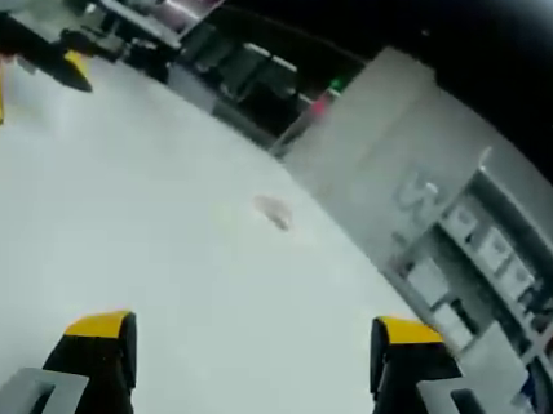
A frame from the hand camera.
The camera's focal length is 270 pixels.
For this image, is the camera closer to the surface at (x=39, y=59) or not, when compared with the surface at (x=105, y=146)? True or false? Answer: true
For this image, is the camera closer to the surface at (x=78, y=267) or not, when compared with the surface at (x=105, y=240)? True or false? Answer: true
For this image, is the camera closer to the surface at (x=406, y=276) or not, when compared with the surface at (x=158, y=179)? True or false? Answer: false
